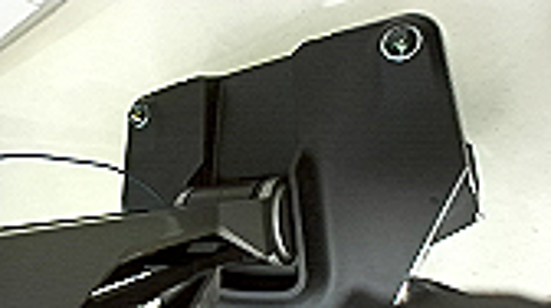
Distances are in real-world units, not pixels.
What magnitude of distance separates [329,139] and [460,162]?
0.17 m

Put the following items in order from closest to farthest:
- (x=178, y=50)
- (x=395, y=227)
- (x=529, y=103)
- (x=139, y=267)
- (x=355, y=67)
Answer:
(x=139, y=267) → (x=395, y=227) → (x=355, y=67) → (x=529, y=103) → (x=178, y=50)

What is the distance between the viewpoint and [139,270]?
284 mm

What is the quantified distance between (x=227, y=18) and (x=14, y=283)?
0.86 m

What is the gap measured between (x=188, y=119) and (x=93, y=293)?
419 mm

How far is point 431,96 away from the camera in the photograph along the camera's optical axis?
15.88 inches

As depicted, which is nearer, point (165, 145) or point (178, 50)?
point (165, 145)

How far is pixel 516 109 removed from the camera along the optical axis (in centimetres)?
58.1

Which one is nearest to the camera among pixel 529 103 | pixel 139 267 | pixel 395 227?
pixel 139 267

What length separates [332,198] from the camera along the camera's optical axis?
426 millimetres

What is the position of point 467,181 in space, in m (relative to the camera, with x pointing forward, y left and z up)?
(0.371, -0.242, -0.036)

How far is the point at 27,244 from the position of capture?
176 millimetres

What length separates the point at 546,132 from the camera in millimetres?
559

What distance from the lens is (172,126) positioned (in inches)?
24.05

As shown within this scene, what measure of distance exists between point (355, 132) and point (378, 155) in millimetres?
47

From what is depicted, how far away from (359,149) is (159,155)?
0.41 m

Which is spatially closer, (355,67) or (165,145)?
(355,67)

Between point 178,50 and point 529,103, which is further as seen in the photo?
point 178,50

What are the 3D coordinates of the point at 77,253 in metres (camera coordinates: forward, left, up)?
(0.198, 0.132, -0.068)

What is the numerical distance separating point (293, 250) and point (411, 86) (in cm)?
28.3

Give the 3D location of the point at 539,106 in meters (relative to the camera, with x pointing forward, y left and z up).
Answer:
(0.566, -0.508, 0.090)

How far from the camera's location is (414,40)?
41.5 centimetres

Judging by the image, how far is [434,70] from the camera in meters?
0.41
